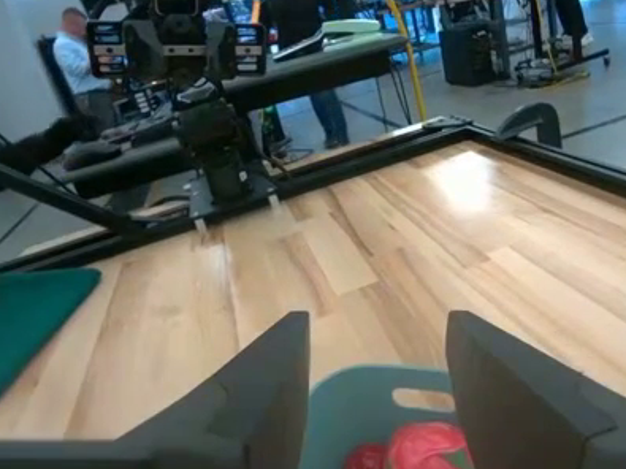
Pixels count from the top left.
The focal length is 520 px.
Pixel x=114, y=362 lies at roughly 463 mm from the camera.
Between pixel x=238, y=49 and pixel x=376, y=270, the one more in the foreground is pixel x=376, y=270.
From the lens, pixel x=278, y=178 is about 789 mm away.
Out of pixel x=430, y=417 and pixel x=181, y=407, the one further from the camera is pixel x=430, y=417.
